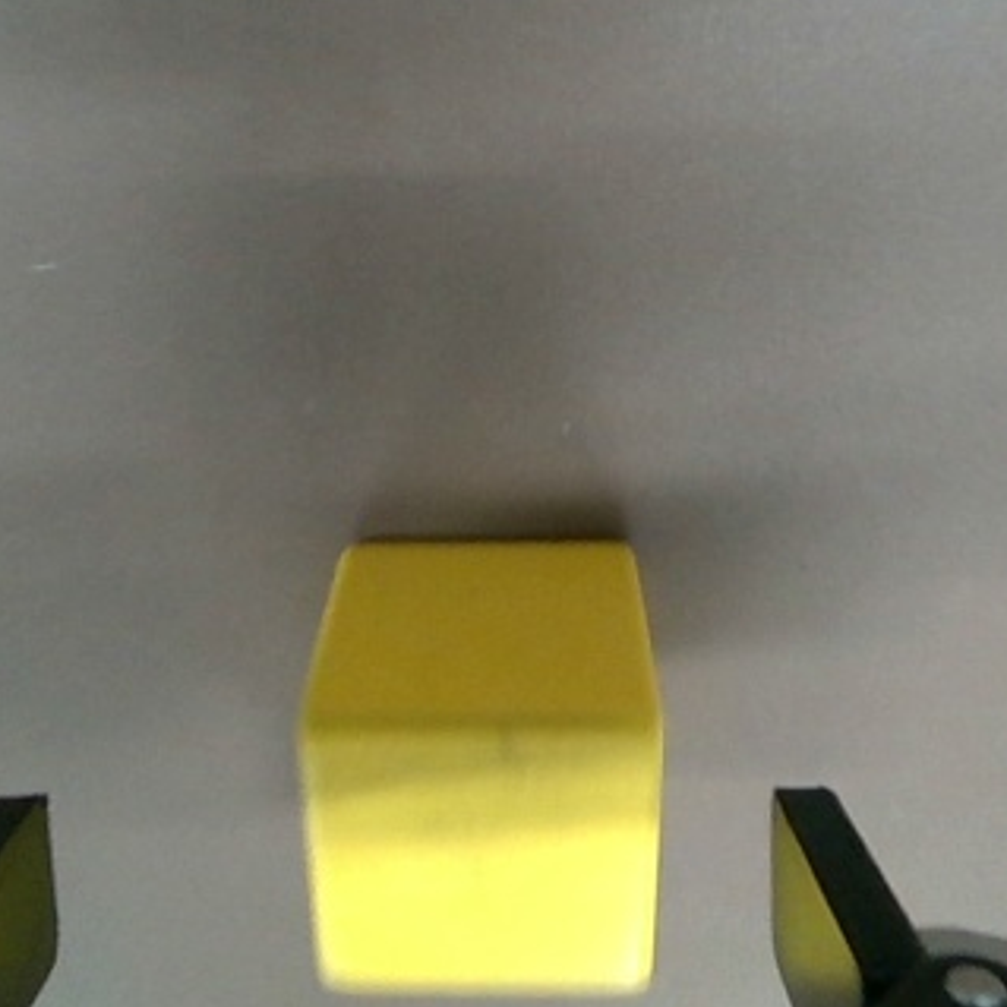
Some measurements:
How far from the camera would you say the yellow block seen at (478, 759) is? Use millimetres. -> 169
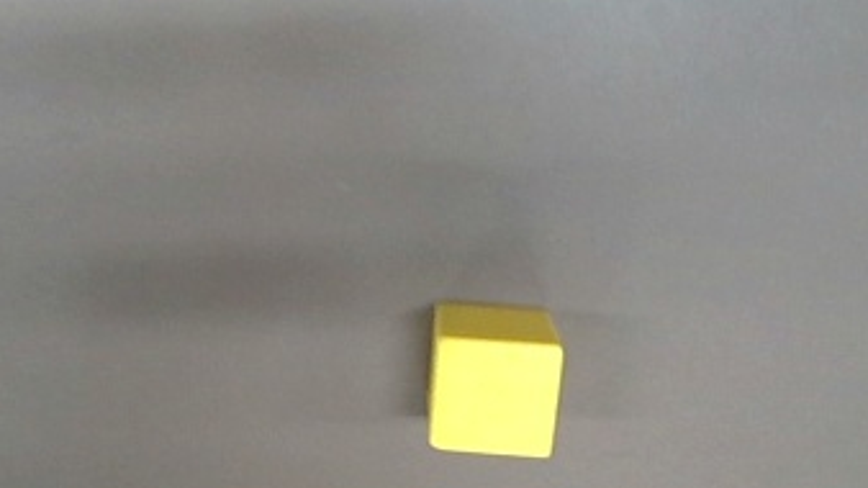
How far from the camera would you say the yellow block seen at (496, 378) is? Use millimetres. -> 402
